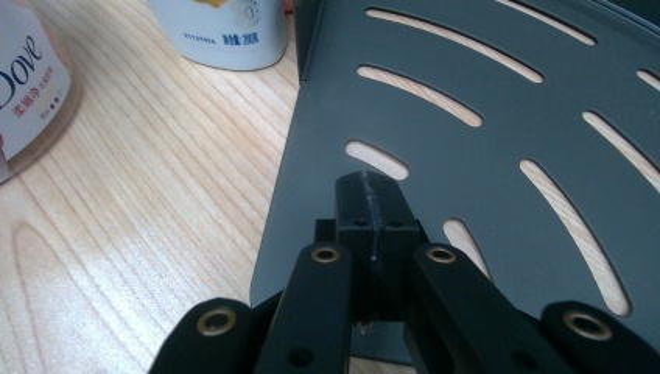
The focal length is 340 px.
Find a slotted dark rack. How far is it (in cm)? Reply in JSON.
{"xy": [469, 184], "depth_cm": 12.1}
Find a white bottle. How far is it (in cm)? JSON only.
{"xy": [228, 33], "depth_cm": 12.8}
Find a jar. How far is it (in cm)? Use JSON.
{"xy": [39, 86], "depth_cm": 11.8}
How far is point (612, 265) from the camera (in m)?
0.107
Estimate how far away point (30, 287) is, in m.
0.103
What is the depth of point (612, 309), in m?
0.101
